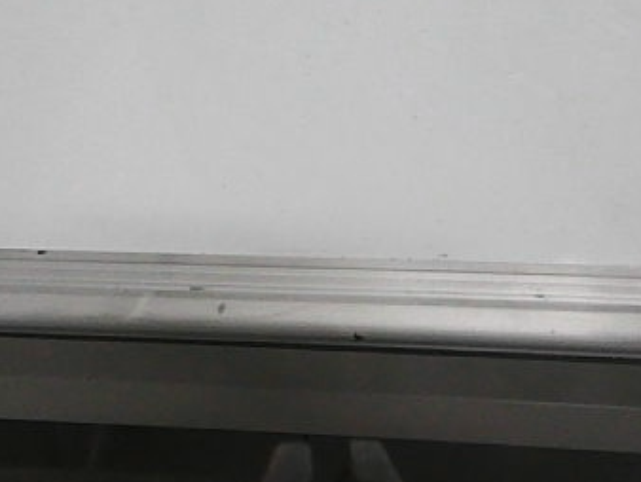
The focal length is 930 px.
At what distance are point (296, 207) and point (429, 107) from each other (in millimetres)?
41

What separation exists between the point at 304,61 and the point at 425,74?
0.031 metres

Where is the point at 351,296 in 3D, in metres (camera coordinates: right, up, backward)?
(0.008, -0.014, -0.230)

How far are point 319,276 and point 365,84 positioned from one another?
0.161 feet

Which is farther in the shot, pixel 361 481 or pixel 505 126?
pixel 505 126

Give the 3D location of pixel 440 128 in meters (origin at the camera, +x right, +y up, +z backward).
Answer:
(0.030, 0.028, -0.229)

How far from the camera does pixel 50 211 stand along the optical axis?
244 millimetres

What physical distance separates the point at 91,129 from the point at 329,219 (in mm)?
66

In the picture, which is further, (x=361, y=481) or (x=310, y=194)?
(x=310, y=194)

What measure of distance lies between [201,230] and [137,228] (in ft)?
0.056

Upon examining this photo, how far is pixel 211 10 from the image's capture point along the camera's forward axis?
239 millimetres

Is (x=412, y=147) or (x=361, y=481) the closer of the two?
(x=361, y=481)

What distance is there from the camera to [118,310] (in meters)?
0.237

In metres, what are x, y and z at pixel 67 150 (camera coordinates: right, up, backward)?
(-0.066, 0.023, -0.243)

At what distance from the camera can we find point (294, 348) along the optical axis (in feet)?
0.764

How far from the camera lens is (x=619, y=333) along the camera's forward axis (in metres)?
0.219

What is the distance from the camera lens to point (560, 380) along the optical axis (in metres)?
0.229

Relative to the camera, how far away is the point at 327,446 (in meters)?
0.247

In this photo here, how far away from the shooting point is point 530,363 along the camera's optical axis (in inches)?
8.89

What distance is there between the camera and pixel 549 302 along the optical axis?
8.77 inches

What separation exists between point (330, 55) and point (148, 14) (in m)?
0.049
